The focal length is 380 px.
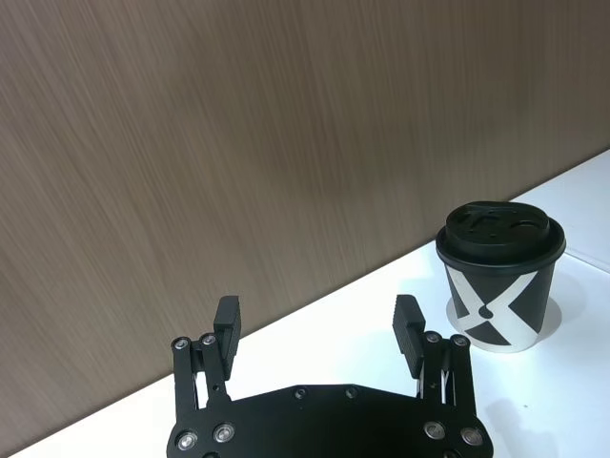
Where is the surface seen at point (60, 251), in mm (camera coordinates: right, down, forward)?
(-208, 18, 318)

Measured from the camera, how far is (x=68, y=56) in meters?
0.277

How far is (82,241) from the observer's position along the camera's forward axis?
32.3 centimetres

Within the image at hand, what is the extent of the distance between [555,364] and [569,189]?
0.330m

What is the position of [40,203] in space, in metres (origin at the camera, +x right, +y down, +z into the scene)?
(-0.213, -0.022, 0.300)

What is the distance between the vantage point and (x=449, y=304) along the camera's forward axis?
1.245 ft

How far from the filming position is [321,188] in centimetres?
40.6

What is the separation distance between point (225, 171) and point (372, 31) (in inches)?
8.07

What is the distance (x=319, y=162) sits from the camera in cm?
39.7

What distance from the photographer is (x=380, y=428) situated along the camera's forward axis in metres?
0.115

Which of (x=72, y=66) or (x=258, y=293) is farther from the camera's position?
(x=258, y=293)

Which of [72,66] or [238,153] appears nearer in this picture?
[72,66]

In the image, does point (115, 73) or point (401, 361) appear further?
point (401, 361)

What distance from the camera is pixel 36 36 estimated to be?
26.5 cm

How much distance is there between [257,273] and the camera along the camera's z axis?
405mm

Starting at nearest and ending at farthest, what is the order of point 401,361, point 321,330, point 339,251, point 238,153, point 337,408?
1. point 337,408
2. point 401,361
3. point 238,153
4. point 321,330
5. point 339,251

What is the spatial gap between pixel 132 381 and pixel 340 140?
13.00 inches

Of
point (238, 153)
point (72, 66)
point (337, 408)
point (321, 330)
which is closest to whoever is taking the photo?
point (337, 408)

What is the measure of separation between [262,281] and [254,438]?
299 mm

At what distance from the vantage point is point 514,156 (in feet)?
1.710

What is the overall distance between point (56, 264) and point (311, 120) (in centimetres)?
26.7

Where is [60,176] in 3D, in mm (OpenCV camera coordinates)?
(-197, -44, 300)
